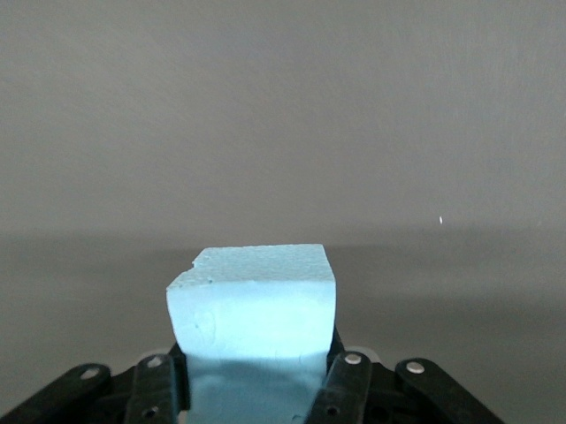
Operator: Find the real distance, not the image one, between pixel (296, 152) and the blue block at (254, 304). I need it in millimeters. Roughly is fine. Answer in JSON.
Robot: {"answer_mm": 145}
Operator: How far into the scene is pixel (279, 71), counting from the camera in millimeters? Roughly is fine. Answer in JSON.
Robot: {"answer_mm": 229}
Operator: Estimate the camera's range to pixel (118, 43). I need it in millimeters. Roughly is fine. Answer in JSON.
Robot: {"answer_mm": 227}
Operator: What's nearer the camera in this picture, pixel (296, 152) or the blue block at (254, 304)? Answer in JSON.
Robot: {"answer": "blue block at (254, 304)"}
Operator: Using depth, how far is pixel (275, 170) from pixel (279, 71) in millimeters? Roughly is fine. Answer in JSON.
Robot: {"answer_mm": 67}
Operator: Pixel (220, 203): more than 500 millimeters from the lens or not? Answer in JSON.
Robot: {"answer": false}
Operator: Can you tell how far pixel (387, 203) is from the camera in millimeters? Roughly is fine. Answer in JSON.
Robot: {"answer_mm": 244}
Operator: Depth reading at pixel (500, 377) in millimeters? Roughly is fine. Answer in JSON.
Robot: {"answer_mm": 265}
